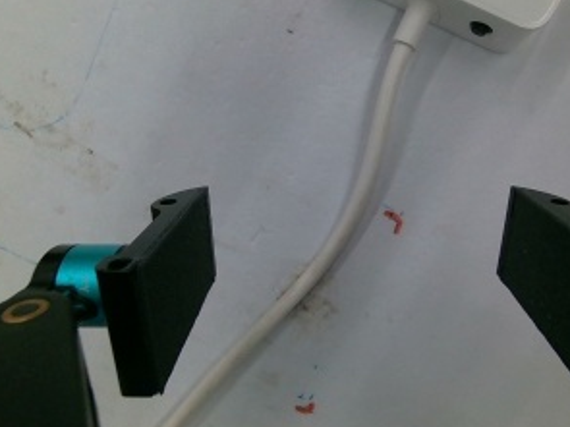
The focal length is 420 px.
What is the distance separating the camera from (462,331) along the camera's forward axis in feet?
0.599

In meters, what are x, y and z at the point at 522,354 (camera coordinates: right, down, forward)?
(0.107, 0.063, 0.180)

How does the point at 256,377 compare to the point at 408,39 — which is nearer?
the point at 408,39

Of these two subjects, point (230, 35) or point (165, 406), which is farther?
point (165, 406)

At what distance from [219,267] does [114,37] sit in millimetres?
112

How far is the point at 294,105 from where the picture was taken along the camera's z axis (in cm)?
18.3

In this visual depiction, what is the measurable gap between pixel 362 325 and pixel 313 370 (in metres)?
0.031

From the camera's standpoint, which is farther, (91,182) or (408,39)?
(91,182)

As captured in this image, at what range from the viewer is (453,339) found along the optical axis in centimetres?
18.3

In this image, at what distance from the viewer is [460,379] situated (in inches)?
7.28

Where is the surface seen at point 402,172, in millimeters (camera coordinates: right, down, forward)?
(51, -18, 179)

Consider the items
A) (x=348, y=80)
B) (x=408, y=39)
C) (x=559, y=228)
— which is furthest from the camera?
(x=348, y=80)

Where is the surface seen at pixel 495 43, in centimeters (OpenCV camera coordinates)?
(8.4, -6.8, 15.9)

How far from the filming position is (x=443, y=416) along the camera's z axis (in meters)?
0.188

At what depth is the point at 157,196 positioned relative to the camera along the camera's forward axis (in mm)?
197

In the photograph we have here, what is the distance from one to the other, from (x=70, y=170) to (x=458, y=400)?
8.16 inches

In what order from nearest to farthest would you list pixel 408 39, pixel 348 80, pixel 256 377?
pixel 408 39
pixel 348 80
pixel 256 377

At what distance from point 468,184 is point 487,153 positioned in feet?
0.051

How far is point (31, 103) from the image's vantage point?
0.656ft

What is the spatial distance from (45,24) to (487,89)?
0.197 meters

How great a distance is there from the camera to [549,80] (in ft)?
0.544

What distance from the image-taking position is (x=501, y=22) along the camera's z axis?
0.143 metres

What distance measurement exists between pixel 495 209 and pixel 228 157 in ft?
0.392
